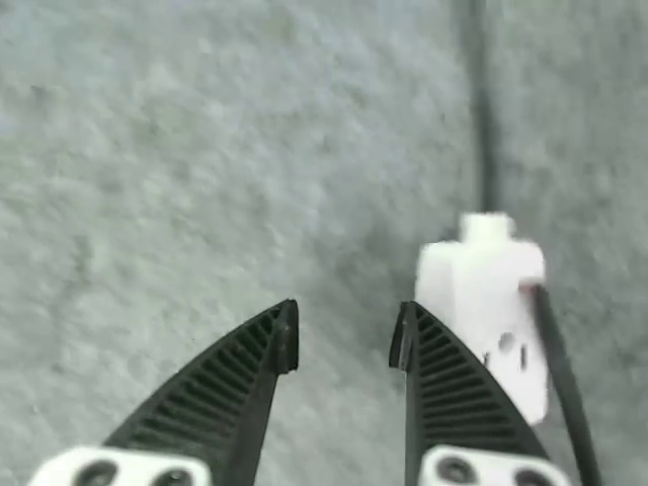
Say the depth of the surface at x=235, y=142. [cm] 12.8 centimeters
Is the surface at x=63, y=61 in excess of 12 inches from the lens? no
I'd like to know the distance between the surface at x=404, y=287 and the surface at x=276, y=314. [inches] 1.5 inches
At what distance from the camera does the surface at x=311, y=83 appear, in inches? 5.0 inches
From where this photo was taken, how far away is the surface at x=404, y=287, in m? 0.135 meters
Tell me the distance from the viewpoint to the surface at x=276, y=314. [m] 0.120 meters
